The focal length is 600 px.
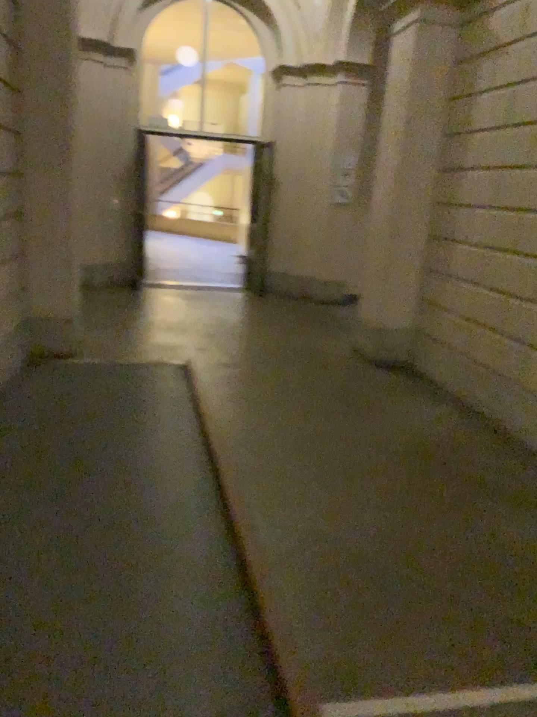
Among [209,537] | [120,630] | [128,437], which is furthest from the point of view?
[128,437]

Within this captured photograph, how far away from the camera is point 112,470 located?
104 inches

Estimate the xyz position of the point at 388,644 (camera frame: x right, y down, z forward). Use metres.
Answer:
(0.42, 1.01, 2.08)

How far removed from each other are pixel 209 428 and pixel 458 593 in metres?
1.71

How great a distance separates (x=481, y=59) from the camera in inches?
179

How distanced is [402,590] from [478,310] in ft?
8.74

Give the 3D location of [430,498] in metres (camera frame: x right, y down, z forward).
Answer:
(0.85, 0.76, 3.11)

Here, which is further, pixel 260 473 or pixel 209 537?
pixel 260 473

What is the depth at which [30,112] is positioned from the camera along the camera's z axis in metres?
4.32

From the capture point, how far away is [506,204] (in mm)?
4129

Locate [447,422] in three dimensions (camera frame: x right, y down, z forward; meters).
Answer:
(1.27, 0.51, 4.23)

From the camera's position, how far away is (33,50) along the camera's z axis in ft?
14.1

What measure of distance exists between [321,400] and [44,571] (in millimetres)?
2867

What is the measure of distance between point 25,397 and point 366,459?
2112mm

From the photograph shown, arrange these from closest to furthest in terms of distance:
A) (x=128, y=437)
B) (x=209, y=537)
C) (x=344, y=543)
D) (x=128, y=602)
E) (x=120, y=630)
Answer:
(x=120, y=630) → (x=128, y=602) → (x=209, y=537) → (x=344, y=543) → (x=128, y=437)

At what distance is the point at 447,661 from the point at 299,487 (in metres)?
1.24

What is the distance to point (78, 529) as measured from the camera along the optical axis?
210 cm

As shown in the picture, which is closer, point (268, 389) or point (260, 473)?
point (260, 473)

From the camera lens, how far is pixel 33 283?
4.65 meters

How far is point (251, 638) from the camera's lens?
1.56 meters

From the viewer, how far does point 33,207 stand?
4.49 meters

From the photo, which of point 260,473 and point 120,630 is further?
point 260,473

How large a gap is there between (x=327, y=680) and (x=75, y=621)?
830 millimetres
